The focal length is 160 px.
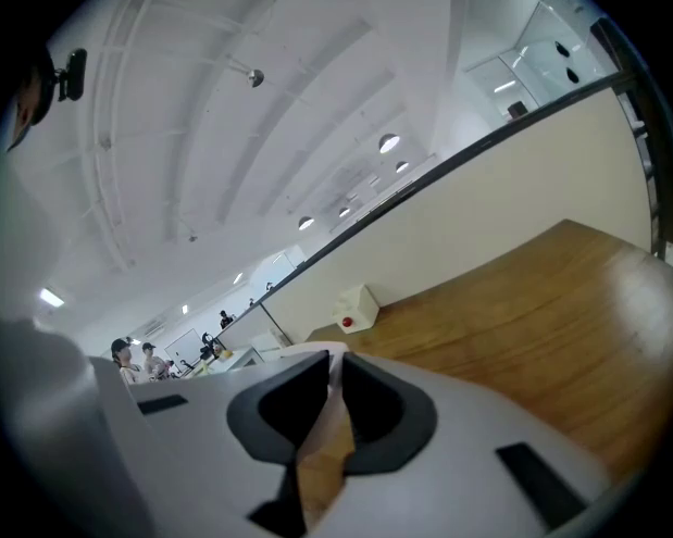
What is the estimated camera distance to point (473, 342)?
0.680 feet

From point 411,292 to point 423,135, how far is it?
4.650 m

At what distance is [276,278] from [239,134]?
425.9cm

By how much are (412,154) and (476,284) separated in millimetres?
4779

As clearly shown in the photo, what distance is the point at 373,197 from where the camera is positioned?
486.2cm

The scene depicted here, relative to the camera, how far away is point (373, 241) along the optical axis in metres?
0.454

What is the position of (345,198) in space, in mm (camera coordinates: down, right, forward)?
(-2364, 285, 5214)

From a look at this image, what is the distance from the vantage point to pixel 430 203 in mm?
350

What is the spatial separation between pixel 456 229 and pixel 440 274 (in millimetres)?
128

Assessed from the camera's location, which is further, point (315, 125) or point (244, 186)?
point (244, 186)

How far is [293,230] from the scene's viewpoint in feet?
17.482

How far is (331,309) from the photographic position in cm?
63.6

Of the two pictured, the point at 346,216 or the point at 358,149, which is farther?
the point at 346,216

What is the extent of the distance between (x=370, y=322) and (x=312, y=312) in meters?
0.317

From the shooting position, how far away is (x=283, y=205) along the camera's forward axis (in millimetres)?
4670

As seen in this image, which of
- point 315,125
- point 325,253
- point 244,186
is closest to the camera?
point 325,253

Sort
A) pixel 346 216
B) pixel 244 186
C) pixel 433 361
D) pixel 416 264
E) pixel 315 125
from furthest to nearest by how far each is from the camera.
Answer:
pixel 346 216
pixel 244 186
pixel 315 125
pixel 416 264
pixel 433 361

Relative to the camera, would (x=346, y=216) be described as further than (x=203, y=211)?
Yes

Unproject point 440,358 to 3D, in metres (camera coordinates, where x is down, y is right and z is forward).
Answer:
(0.152, 0.177, 0.229)

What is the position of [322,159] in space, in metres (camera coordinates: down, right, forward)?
(-2.793, -0.368, 3.712)

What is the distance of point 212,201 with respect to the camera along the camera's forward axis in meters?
3.039

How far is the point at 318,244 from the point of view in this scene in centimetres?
588.9

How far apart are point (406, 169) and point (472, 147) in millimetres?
4880
